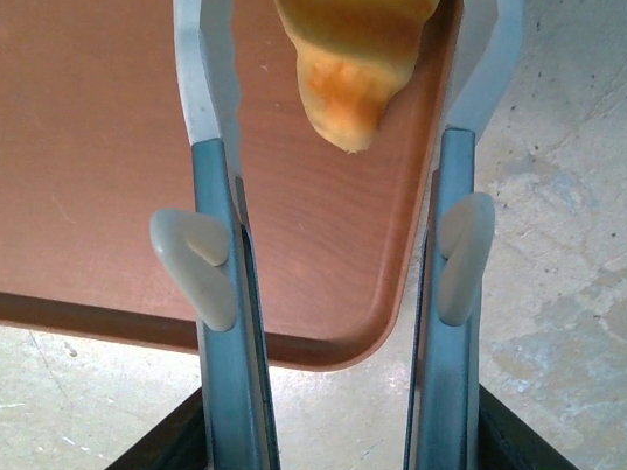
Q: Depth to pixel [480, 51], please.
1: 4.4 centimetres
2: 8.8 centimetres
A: 2: 8.8 centimetres
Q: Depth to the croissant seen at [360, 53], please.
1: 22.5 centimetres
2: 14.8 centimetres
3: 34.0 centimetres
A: 2: 14.8 centimetres
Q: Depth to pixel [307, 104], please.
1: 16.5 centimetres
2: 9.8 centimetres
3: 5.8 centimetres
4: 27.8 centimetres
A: 1: 16.5 centimetres
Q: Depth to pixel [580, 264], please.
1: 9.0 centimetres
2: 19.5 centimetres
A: 2: 19.5 centimetres
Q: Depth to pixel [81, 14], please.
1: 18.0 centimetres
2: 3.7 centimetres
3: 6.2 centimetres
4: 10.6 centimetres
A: 1: 18.0 centimetres
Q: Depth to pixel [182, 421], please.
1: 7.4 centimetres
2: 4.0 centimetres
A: 1: 7.4 centimetres
